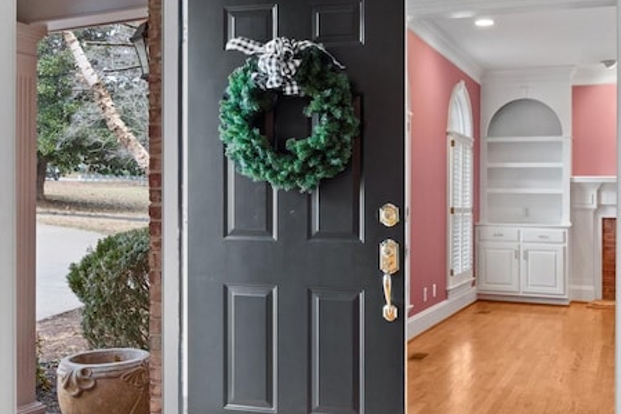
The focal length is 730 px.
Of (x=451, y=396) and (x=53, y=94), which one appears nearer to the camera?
(x=451, y=396)

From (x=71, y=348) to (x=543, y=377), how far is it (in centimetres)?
338

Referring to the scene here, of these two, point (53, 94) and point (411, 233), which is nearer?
point (53, 94)

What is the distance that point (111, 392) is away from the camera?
358 centimetres

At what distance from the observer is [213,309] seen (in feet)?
10.3

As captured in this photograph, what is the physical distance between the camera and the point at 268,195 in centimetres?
307

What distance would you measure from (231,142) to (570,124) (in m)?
6.66

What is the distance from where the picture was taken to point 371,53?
9.56 feet

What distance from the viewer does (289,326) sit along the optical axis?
119 inches

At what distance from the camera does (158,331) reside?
10.7 ft

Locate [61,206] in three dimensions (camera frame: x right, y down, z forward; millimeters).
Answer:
(-1822, -3, 5440)

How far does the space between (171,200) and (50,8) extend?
77.7 inches

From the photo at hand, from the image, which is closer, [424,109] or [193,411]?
[193,411]

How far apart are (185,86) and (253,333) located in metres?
1.12

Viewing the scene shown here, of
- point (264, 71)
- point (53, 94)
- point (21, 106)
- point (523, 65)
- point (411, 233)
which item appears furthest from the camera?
point (523, 65)

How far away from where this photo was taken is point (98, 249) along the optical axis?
5.03 metres

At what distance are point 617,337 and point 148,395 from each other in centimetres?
231

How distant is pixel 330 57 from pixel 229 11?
20.1 inches

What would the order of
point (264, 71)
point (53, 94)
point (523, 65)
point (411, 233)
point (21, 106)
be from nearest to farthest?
point (264, 71)
point (21, 106)
point (53, 94)
point (411, 233)
point (523, 65)

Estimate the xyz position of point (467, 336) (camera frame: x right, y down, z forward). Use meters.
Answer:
(1.41, 1.16, 6.47)

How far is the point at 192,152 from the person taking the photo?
3.19 metres

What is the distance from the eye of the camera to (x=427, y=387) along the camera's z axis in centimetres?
469

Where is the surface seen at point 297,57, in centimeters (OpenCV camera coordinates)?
(-5, -59, 288)
